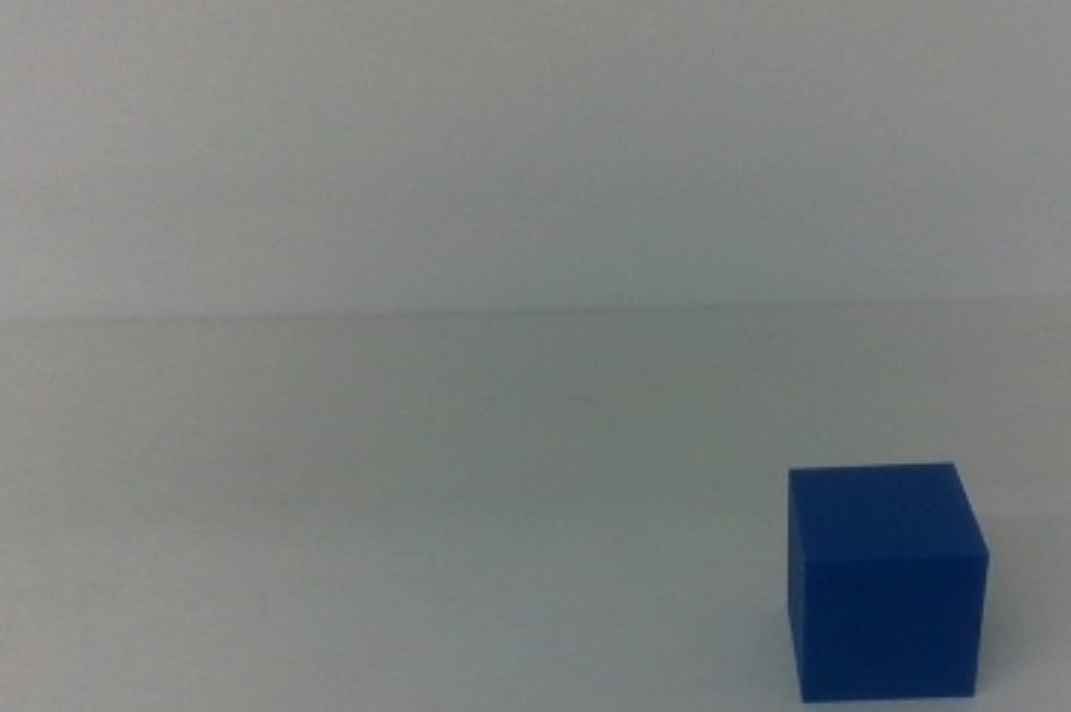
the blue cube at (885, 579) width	0.05 metres
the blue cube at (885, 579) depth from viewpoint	0.36 metres
